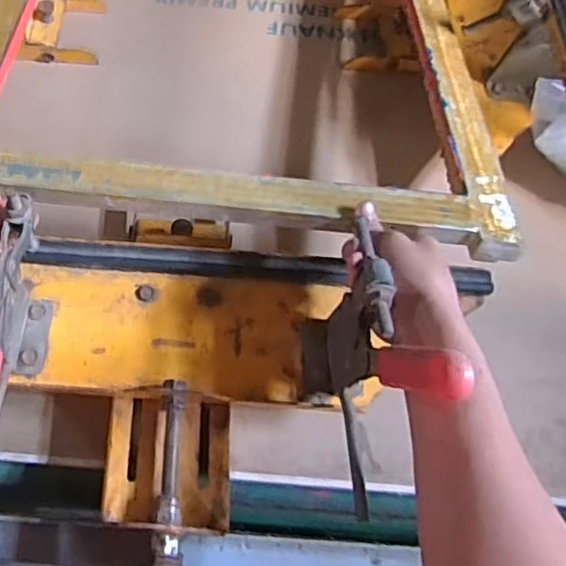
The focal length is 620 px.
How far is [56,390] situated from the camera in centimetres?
53.7

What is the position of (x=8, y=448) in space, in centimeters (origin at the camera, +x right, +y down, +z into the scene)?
(-25.9, 15.4, 57.0)

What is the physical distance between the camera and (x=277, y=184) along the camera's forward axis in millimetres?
558

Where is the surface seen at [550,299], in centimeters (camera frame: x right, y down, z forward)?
(27.7, 0.9, 74.4)

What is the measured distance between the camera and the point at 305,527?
0.628 m

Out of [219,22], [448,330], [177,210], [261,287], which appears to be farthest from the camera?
[219,22]

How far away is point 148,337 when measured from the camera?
57.3cm

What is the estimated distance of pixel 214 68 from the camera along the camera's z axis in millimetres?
812

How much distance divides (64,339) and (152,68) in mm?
418

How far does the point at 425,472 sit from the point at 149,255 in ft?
0.966

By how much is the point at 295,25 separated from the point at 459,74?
0.971 ft

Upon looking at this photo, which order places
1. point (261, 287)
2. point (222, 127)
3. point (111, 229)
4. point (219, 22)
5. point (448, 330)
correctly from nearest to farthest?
point (448, 330) < point (261, 287) < point (111, 229) < point (222, 127) < point (219, 22)

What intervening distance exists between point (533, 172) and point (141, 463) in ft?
1.856

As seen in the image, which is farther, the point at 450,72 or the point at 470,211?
the point at 450,72

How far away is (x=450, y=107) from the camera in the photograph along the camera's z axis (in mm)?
653

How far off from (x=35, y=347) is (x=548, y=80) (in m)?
0.607

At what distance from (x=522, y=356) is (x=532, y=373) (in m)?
0.018

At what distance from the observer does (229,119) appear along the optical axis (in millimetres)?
779

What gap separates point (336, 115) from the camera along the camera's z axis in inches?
31.93

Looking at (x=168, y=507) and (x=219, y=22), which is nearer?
(x=168, y=507)

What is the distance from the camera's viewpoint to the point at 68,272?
1.906 ft

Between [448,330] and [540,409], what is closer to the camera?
[448,330]

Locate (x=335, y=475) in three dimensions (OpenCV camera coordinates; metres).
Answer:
(0.040, 0.173, 0.628)
